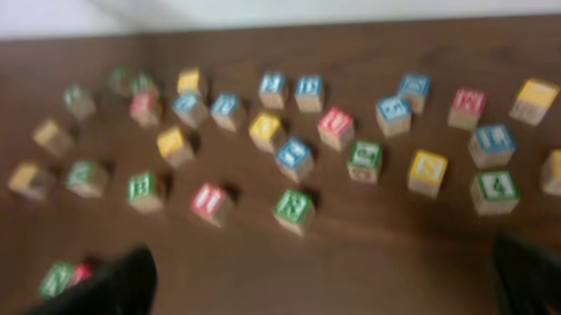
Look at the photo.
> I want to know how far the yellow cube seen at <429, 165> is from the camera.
About 32.3 cm.
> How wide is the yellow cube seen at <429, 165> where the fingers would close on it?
About 3.2 cm.
